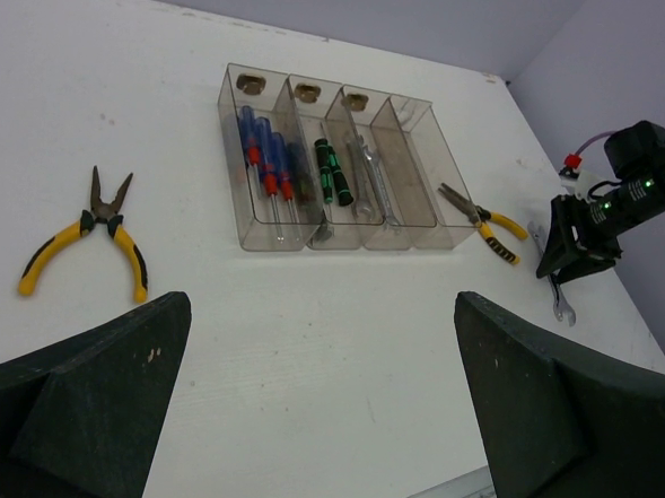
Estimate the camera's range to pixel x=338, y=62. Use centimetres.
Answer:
Approximately 72.9 cm
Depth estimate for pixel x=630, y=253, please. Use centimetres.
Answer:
Approximately 78.0 cm
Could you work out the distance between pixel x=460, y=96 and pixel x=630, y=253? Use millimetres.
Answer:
Approximately 425 mm
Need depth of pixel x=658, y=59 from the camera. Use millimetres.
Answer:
Approximately 740 mm
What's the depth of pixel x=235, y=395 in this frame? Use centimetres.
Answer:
Approximately 39.7 cm
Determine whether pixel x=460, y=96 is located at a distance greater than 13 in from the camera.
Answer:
Yep
